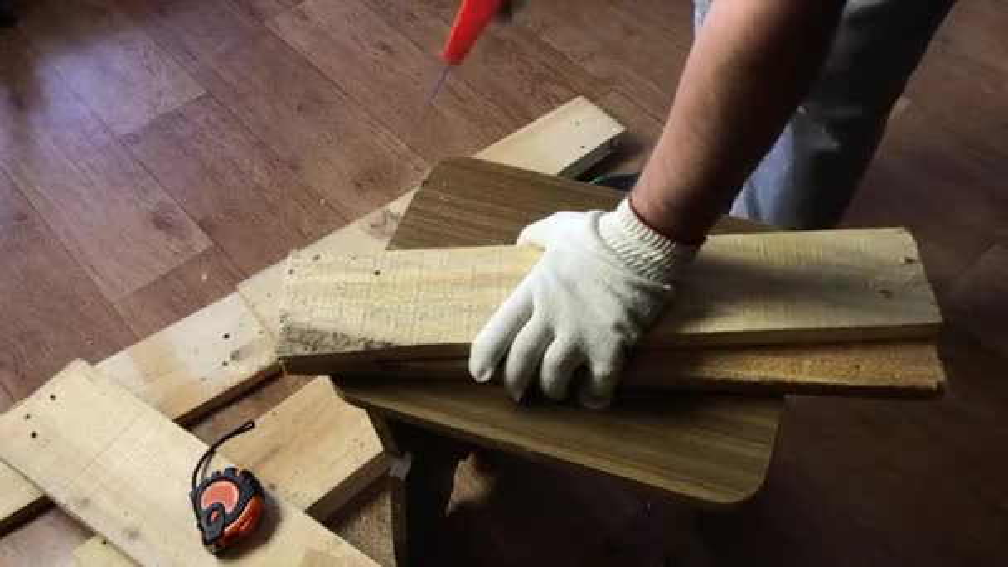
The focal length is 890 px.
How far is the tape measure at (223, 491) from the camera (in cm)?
91.3
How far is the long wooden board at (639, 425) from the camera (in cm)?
64.0
